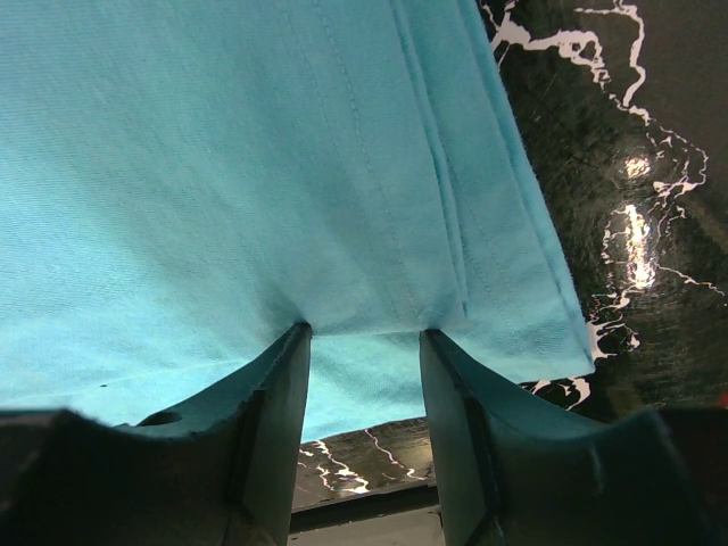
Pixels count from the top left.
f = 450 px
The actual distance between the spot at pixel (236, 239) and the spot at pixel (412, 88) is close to 0.060 m.
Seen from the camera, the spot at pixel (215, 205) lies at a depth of 0.111 m.
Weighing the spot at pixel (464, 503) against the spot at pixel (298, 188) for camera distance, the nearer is the spot at pixel (464, 503).
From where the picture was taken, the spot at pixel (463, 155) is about 0.104 m away.
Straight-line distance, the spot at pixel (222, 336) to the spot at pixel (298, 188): 0.063 m.
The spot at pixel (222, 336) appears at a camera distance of 0.145 m.
